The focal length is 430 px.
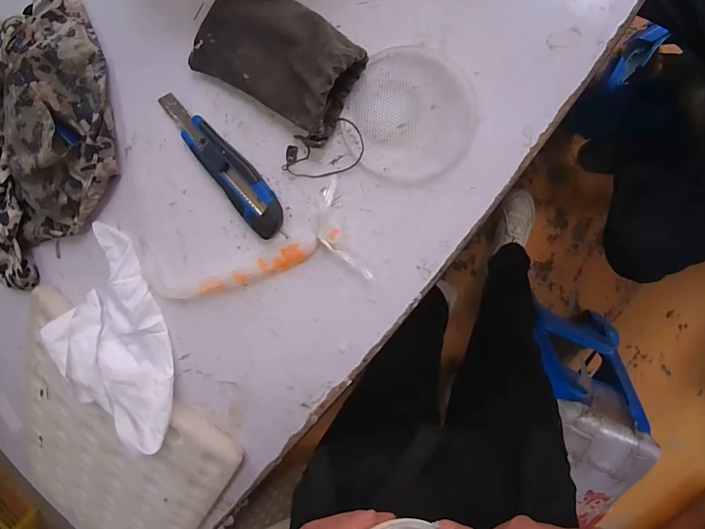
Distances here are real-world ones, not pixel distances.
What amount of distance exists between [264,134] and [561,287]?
1009mm

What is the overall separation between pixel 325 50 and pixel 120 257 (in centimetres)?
33.0

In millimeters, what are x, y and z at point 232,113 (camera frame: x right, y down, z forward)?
(-117, -143, 380)

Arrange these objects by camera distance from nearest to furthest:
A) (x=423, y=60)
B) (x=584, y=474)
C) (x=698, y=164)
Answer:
(x=423, y=60)
(x=698, y=164)
(x=584, y=474)

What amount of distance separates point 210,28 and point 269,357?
334mm

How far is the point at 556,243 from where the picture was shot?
107.1 centimetres

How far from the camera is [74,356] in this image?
1.499 ft

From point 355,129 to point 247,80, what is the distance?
4.15 inches

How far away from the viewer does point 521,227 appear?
102.7 centimetres

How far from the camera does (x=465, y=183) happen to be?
0.353m

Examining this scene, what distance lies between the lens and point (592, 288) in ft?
3.566

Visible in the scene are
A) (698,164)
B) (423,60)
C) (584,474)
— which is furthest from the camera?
(584,474)

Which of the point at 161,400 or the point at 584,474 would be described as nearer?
the point at 161,400

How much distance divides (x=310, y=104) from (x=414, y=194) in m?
0.118

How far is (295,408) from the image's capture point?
45.5cm

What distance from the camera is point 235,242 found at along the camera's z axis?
1.361ft

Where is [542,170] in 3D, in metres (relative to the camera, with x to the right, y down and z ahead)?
(0.500, -0.248, 1.030)

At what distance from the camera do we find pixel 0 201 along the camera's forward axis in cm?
45.0

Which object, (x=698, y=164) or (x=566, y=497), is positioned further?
(x=698, y=164)

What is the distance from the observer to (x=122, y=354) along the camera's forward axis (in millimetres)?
477

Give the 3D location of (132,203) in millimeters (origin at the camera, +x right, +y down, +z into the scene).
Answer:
(-249, -66, 433)

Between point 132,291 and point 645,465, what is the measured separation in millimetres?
845
